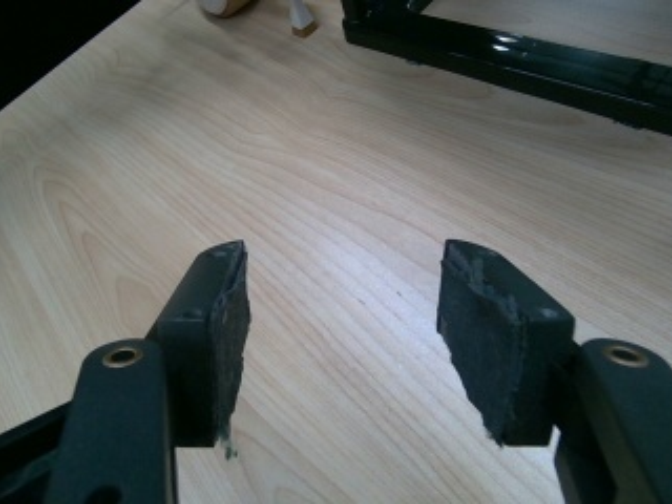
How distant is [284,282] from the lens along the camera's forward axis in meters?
0.233

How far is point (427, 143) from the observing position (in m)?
0.256

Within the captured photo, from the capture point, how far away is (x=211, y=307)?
72mm

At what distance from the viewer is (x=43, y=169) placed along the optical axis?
0.360 m

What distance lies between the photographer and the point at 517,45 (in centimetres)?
26.0

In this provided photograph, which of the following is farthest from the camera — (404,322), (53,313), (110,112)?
(110,112)

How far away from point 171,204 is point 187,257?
0.049m

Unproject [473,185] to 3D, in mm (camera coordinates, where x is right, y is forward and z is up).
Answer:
(68, 232, 33)

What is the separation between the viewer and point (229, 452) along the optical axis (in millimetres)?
185

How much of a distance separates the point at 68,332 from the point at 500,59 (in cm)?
29.2

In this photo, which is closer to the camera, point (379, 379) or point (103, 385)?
point (103, 385)

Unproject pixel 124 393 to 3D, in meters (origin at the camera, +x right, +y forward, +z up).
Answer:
(-0.028, 0.059, -0.019)

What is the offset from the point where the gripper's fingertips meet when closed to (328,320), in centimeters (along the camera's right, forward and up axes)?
(-0.5, 10.1, -2.5)

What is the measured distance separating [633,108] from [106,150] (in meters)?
0.344

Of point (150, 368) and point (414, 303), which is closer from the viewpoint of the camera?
point (150, 368)

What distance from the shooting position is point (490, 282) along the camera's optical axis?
8.4 cm

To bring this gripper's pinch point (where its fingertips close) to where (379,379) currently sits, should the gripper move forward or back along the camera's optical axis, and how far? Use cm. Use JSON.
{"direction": "forward", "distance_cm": 8.1}

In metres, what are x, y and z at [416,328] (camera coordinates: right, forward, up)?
(0.035, 0.200, -0.033)

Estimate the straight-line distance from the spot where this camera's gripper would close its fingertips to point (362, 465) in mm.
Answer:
100

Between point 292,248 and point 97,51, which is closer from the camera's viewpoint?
point 292,248

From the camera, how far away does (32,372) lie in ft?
0.815

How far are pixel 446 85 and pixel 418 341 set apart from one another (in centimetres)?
16.2

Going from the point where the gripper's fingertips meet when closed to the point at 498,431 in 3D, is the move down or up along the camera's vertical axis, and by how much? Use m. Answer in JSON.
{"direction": "down", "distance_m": 0.025}

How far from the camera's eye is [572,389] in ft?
0.235

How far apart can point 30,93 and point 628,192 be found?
1.705 ft

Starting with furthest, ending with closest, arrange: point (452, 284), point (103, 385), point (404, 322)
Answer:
point (404, 322) > point (452, 284) > point (103, 385)

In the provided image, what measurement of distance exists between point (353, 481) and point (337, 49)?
28.0cm
